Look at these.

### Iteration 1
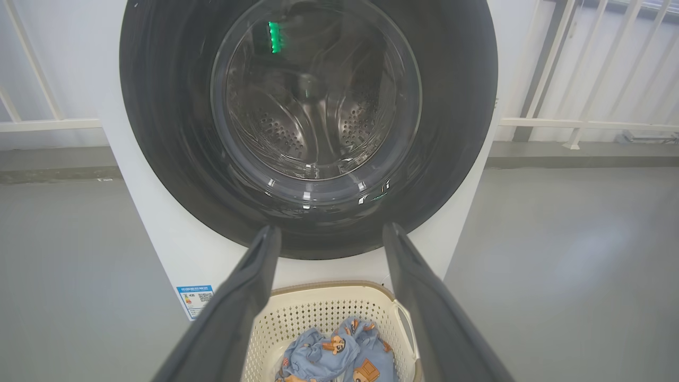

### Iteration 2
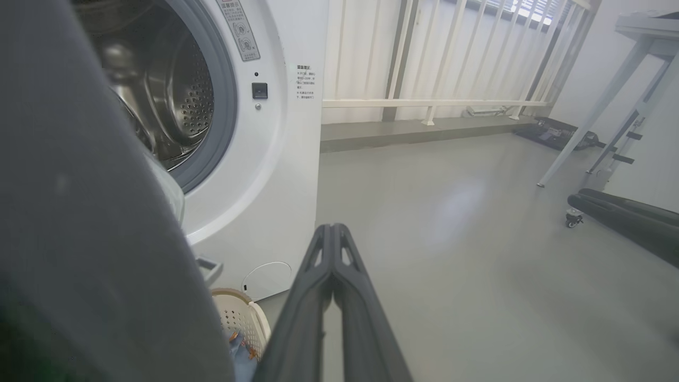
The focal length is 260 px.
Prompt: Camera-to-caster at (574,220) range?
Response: The camera is 0.943 m from the caster at (574,220).

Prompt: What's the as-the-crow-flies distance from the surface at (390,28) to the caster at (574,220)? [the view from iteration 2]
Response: Looks like 1.167 m.

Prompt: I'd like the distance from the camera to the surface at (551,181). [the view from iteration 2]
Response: Approximately 1.271 m.

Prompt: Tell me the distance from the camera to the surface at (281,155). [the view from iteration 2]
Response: 0.421 m.

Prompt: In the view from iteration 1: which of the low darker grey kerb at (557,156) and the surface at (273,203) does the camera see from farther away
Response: I'd go with the low darker grey kerb at (557,156).

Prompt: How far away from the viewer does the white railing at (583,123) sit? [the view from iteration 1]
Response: I'd say 1.260 m.

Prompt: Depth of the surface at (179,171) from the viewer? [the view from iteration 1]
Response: Depth: 0.357 m.

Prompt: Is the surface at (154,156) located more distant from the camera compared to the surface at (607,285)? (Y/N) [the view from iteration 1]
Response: N

